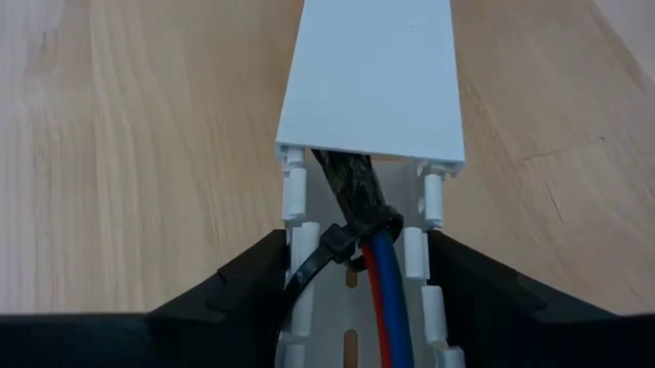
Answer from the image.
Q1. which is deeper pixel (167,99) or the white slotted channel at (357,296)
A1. pixel (167,99)

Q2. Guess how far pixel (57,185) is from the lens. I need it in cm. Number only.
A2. 13.5

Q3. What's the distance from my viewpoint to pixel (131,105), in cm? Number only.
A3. 14.8

